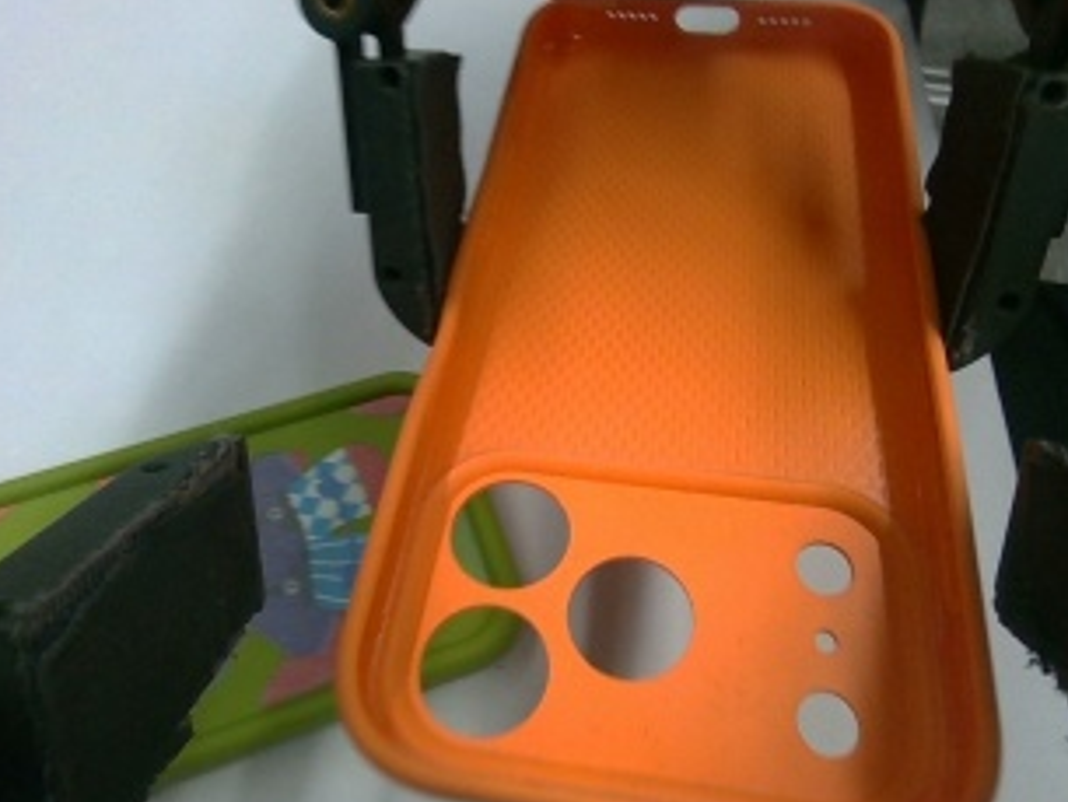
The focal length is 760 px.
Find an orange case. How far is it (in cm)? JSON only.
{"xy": [688, 372], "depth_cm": 12.4}
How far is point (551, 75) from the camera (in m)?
0.159
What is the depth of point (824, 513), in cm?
11.0
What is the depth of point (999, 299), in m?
0.109
